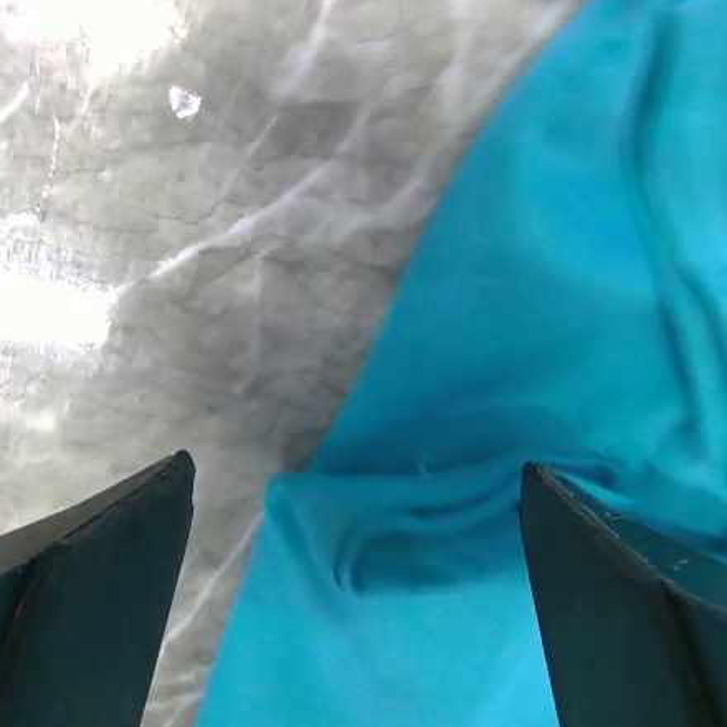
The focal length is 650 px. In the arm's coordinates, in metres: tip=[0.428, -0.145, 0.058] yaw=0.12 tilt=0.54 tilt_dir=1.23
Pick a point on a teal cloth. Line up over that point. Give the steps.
Teal cloth: pixel (653, 303)
Where the gripper would land: (321, 397)
Offset right in the picture ≈ 0.096 m
Offset up in the picture ≈ 0.028 m
Picture right, in the arm's axes = (cos(yaw), sin(yaw)) = (cos(0.12), sin(0.12)) = (0.993, 0.120)
Picture up, in the arm's axes = (-sin(yaw), cos(yaw)) = (-0.120, 0.993)
Move = offset right × picture right + offset up × picture up = 0.096 × (0.993, 0.120) + 0.028 × (-0.120, 0.993) = (0.092, 0.039) m
Goal = tip + move = (0.428, -0.145) + (0.092, 0.039) = (0.520, -0.106) m
Distance to move = √(0.092² + 0.039²) = 0.100 m
Lined up before the move (within 0.02 m)? 0.100 ≥ 0.02, so no
